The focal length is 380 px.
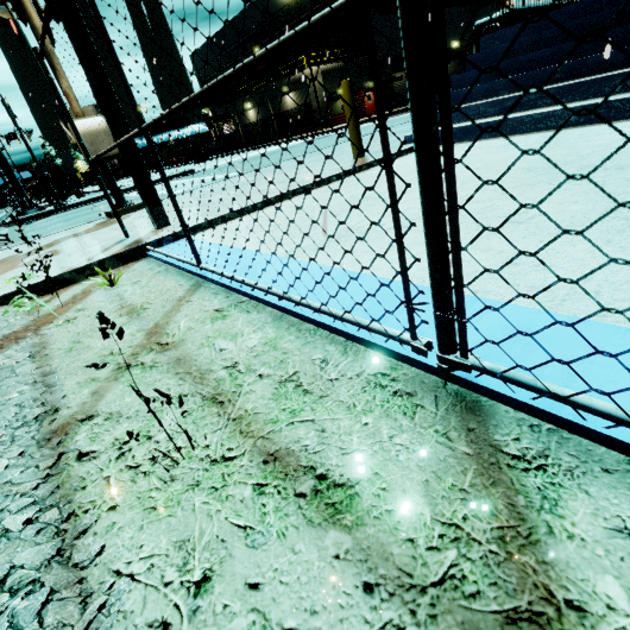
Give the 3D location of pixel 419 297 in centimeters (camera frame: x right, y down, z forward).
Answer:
(49, -8, 177)

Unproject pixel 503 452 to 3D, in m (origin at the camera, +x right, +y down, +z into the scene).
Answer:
(0.50, 0.36, 0.98)

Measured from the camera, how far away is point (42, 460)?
4.67 ft

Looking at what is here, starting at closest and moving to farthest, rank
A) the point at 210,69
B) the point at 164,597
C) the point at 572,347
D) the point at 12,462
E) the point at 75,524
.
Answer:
the point at 164,597 < the point at 75,524 < the point at 572,347 < the point at 12,462 < the point at 210,69

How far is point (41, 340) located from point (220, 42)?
67199 millimetres

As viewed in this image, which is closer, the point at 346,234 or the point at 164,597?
the point at 164,597

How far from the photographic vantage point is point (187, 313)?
247 centimetres

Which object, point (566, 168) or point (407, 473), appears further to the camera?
point (566, 168)

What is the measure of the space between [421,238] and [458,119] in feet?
17.1

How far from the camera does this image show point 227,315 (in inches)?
89.3

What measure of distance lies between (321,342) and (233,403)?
473mm

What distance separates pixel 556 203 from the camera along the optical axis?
8.00 ft

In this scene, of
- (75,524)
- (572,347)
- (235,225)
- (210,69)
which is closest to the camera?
(75,524)

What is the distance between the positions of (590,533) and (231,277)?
2.22m

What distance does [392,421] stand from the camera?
1.18 metres

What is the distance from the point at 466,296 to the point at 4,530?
183 centimetres

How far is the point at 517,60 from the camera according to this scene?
6.31 meters

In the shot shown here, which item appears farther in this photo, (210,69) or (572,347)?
(210,69)

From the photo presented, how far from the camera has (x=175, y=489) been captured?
1.16 m

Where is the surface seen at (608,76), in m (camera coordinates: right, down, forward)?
(3.69, -2.99, 4.75)

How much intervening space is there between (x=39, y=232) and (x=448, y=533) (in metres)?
15.4

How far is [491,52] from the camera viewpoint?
23.0ft

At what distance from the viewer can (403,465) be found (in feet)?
3.35
